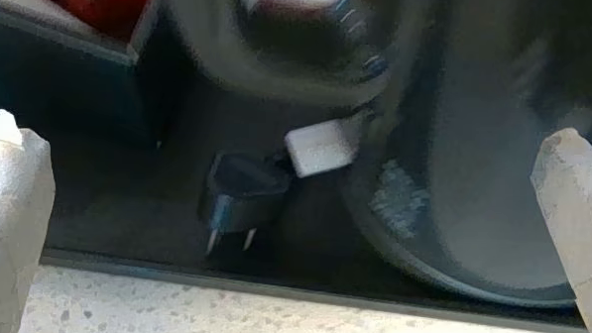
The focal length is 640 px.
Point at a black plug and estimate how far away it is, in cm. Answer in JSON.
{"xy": [247, 178], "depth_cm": 23.3}
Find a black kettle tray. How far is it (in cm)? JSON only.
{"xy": [124, 231], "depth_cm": 24.2}
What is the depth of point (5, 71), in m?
0.252
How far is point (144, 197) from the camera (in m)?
0.247
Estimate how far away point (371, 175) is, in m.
0.215
